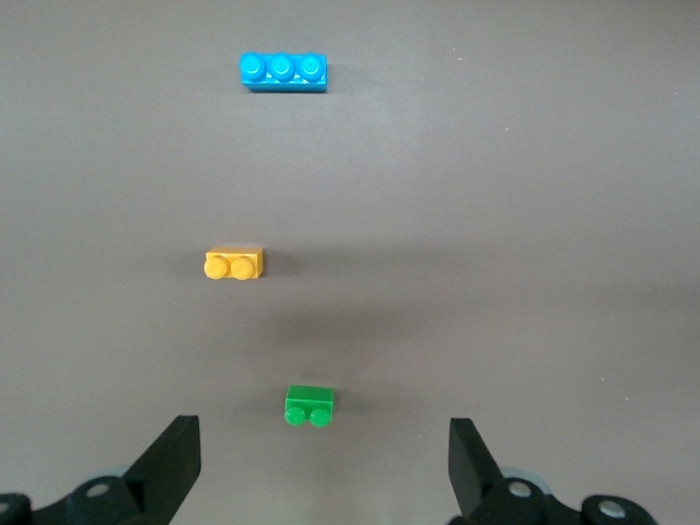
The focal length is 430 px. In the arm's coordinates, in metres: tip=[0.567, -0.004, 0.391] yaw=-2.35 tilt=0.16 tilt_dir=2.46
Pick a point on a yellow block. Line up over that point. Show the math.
Yellow block: at (226, 263)
Spot straight below the gripper: (340, 239)
Offset right in the image: about -0.134 m
Offset up in the image: about -0.016 m
Image right, in the arm's axes = (cos(yaw), sin(yaw)) = (cos(-2.35), sin(-2.35)) = (-0.703, -0.711)
Image up, in the arm's axes = (-sin(yaw), cos(yaw)) = (0.711, -0.703)
Move = offset right * image right + offset up * image up = -0.134 * (-0.703, -0.711) + (-0.016) * (0.711, -0.703) = (0.083, 0.107) m
New position = tip + move = (0.567, -0.004) + (0.083, 0.107) = (0.650, 0.103) m
Length of the move = sqrt(0.083^2 + 0.107^2) = 0.135 m
Lined up to begin with (within 0.02 m)? 0.135 >= 0.02, so no
